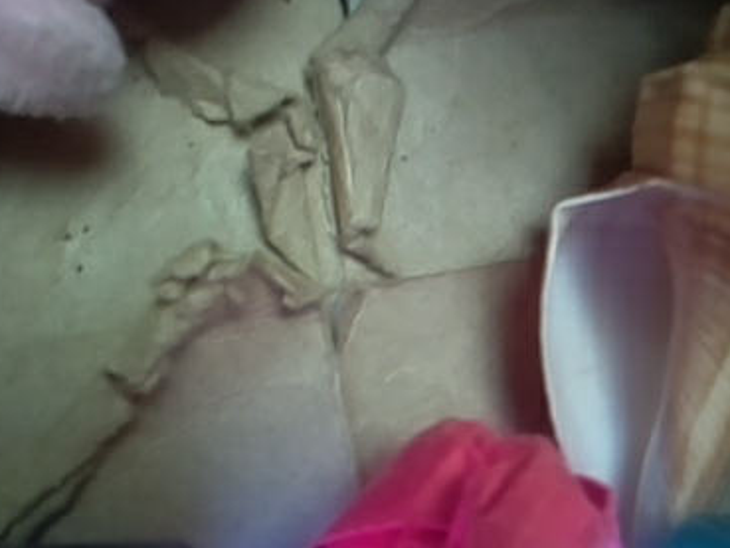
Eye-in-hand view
### Now find how far the spot at pixel (357, 281) is from the spot at pixel (275, 266). I need it in millimetres. Number only.
10

### i need the depth for the spot at pixel (24, 264)
I need it in millimetres. Number only.
73

### Distance, the spot at pixel (24, 264) to the spot at pixel (135, 274)? I need it in millimetres. Number only.
12

